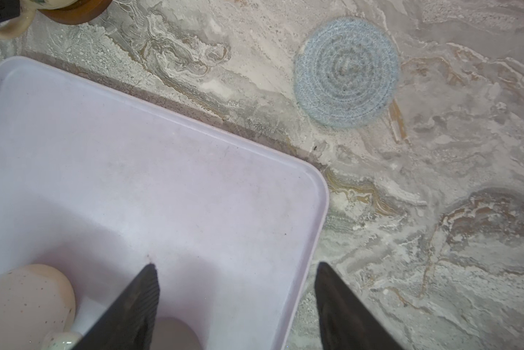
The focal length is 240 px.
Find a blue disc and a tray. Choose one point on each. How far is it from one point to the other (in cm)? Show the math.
Blue disc: pixel (346, 63), depth: about 25.0 cm
Tray: pixel (97, 185), depth: about 26.2 cm
Difference in the image plane: about 28.9 cm
Depth difference = 26.2 - 25.0 = 1.2 cm
Distance = sqrt(difference in the image plane^2 + depth difference^2) = sqrt(28.9^2 + 1.2^2) = 28.9 cm
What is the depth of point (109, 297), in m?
0.254
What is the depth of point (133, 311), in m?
0.075
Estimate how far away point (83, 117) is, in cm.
26.8
